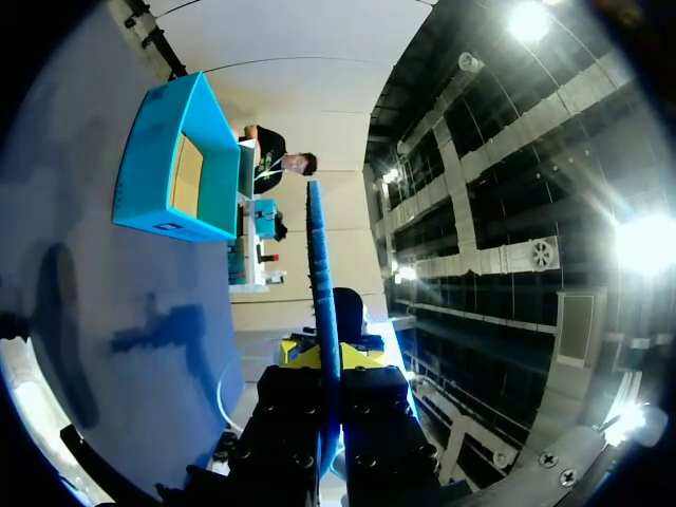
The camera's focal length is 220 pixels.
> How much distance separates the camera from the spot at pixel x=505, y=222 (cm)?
288.4 cm
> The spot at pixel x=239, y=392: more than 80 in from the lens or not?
no
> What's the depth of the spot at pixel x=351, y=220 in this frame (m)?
2.549 m
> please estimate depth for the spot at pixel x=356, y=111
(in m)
2.062 m
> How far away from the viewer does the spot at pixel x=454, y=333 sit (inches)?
159.6 in
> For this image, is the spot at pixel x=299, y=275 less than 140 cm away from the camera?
no
